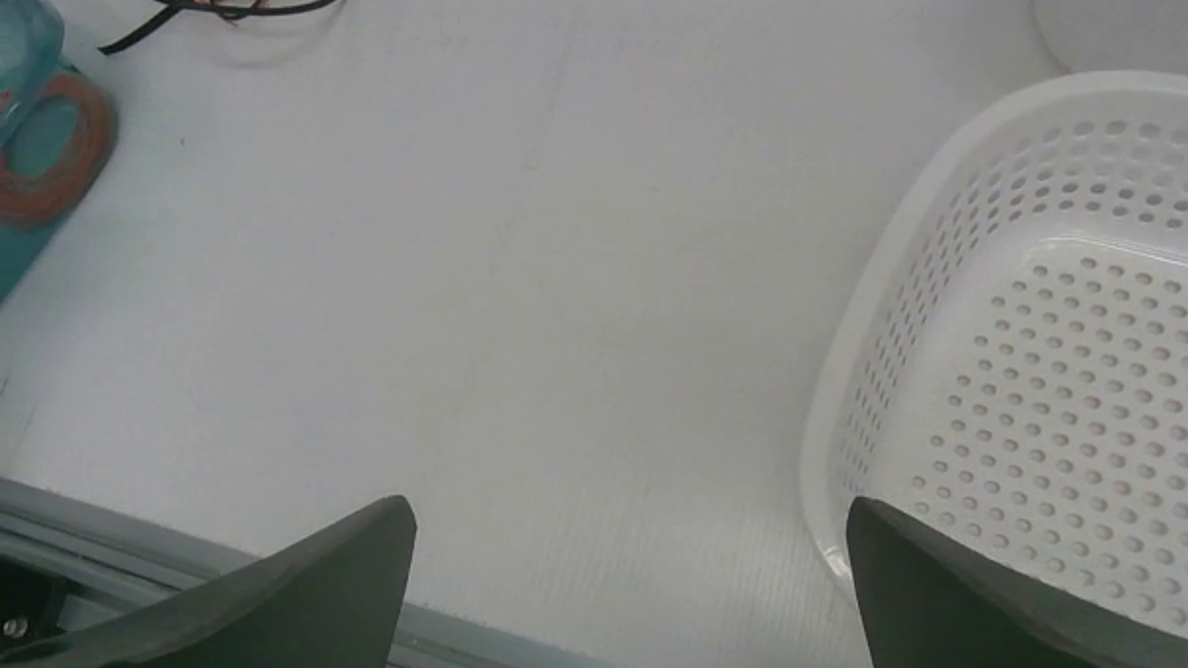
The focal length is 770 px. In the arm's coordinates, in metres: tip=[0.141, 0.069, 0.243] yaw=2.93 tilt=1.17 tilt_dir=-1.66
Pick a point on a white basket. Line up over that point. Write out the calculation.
White basket: at (1041, 374)
Going straight down, the gripper lands at: (768, 591)
Error right in the image ≈ 0.130 m
Error up in the image ≈ 0.094 m
Image right, in the arm's axes = (cos(yaw), sin(yaw)) = (cos(2.93), sin(2.93)) = (-0.978, 0.210)
Image up, in the arm's axes = (-sin(yaw), cos(yaw)) = (-0.210, -0.978)
Move = error right · image right + error up · image up = 0.130 · (-0.978, 0.210) + 0.094 · (-0.210, -0.978) = (-0.147, -0.065) m
New position = tip + move = (0.141, 0.069) + (-0.147, -0.065) = (-0.006, 0.004) m
Length of the move = √((-0.147)² + (-0.065)²) = 0.161 m
Lined up before the move (within 0.02 m)? 0.161 ≥ 0.02, so no
